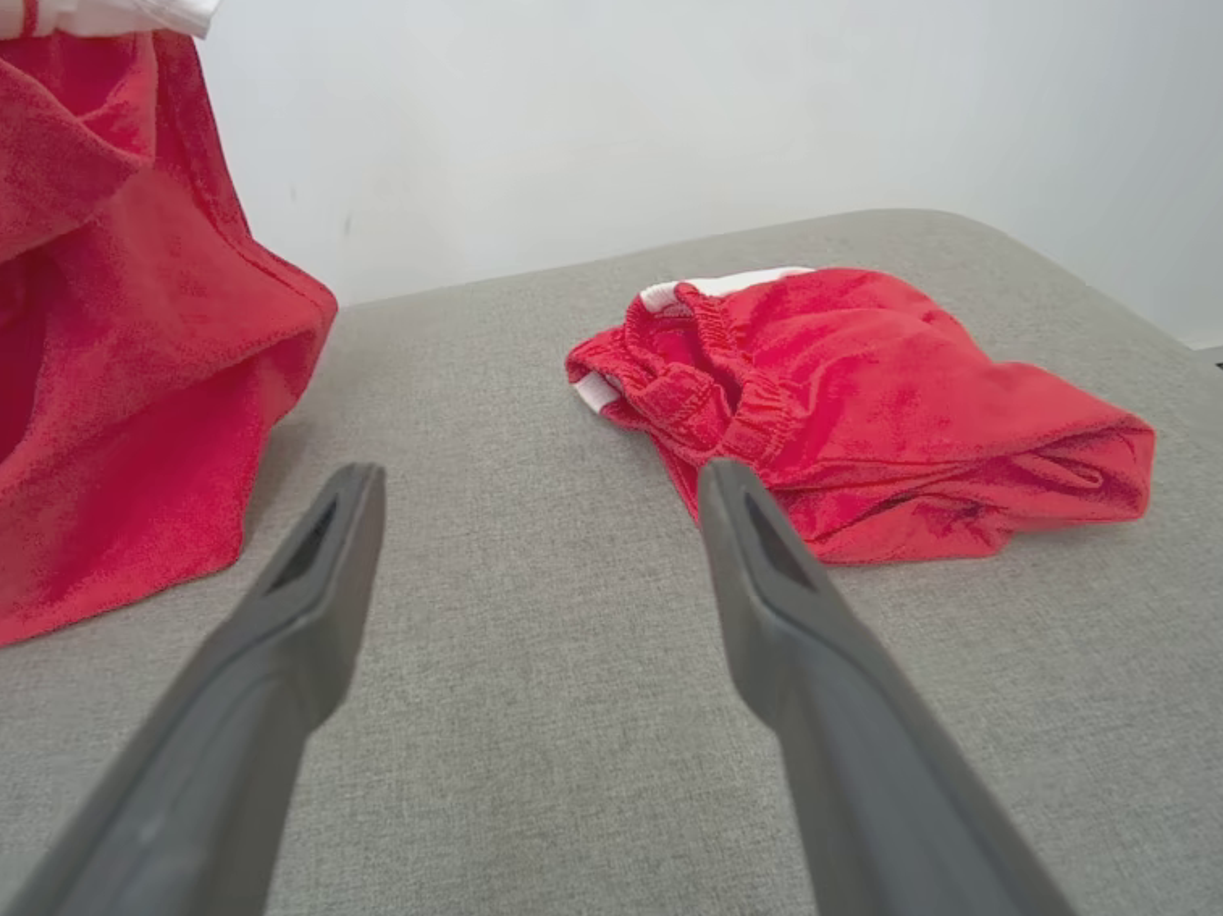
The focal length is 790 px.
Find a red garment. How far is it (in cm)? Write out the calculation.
Location: (924, 448)
Endpoints: (606, 416), (1133, 416)
Span in the image = 1133 − 606 = 527 px
Physical span ≈ 18.3 cm
Depth = focal length × physical span ÷ span in the image = 790 × 18.3 ÷ 527 = 27.4 cm
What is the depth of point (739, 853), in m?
0.205
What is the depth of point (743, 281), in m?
0.359
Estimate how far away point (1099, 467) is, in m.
0.255
